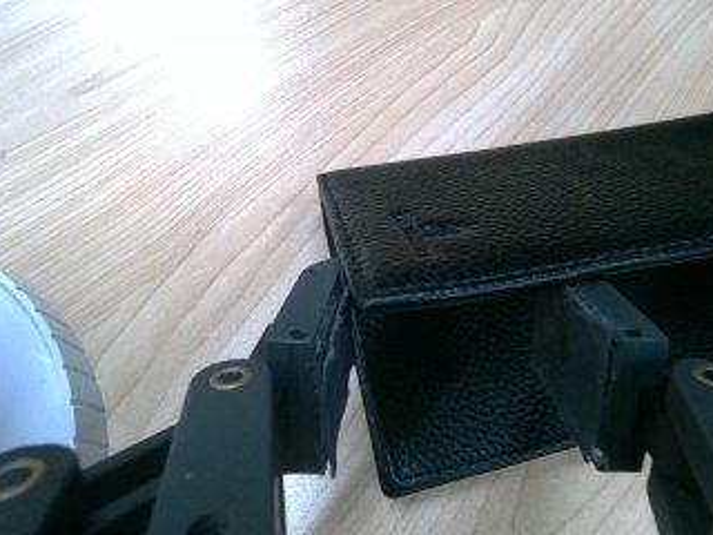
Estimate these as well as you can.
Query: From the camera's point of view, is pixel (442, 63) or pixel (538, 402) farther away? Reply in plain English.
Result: It would be pixel (442, 63).
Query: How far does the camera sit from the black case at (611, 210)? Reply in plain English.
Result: About 3.8 in.
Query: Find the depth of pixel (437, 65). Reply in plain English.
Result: The depth is 8.1 in.
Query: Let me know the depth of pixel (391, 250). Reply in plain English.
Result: 3.8 in, roughly.
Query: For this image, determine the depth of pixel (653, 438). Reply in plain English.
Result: About 2.7 in.
